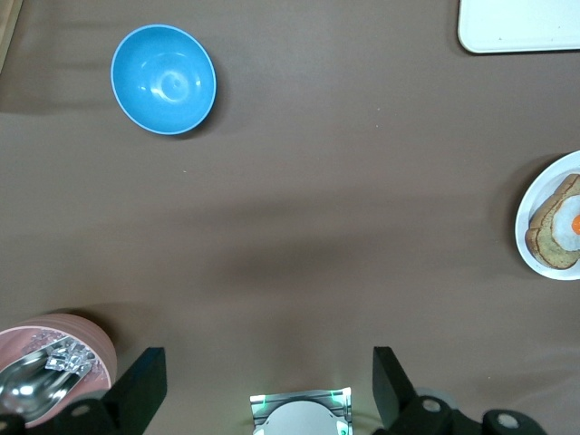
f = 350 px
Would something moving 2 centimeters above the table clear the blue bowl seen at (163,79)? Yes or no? no
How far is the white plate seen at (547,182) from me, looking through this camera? approx. 56.1 centimeters
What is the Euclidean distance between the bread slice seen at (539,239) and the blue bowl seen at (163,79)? approx. 62.9 centimeters
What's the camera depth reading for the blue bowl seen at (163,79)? approx. 49.7 centimeters
